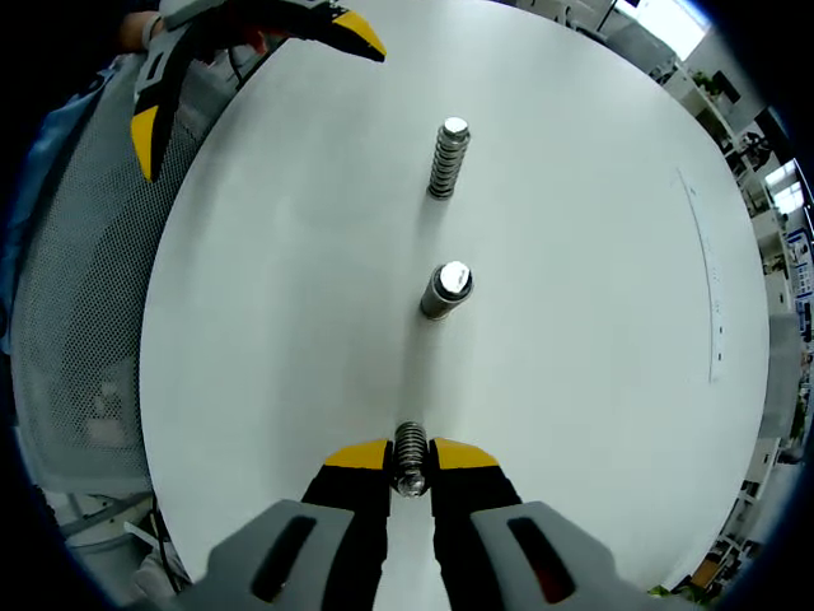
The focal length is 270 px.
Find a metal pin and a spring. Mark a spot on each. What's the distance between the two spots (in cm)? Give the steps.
Metal pin: at (448, 289), depth: about 9.1 cm
Spring: at (453, 134), depth: about 10.1 cm
Difference in the image plane: about 7.4 cm
Depth difference = 10.1 - 9.1 = 1.0 cm
Distance = sqrt(difference in the image plane^2 + depth difference^2) = sqrt(7.4^2 + 1.0^2) = 7.5 cm
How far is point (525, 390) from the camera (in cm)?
14.5
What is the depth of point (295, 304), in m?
0.146
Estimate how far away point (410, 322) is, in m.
0.148
